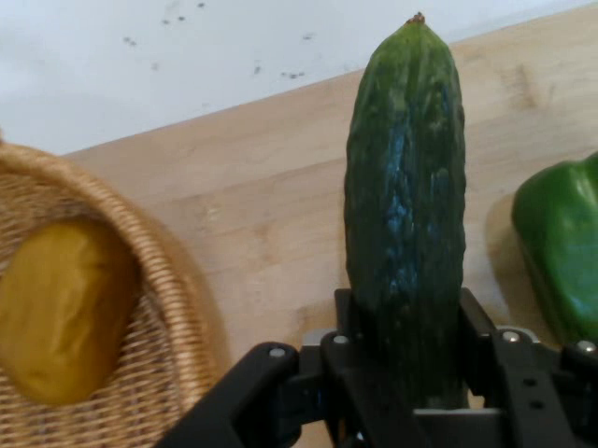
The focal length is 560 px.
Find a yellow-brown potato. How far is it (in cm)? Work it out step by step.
Pixel: (69, 285)
Edge pixels: (69, 219), (69, 402)
Size in pixels = 402 − 219 = 183 px
True size ≈ 8.8 cm
Distance = focal length × true size ÷ size in pixels = 560 × 8.8 ÷ 183 = 26.9 cm
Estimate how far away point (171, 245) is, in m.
0.313
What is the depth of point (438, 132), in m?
0.140
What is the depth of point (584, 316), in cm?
20.1
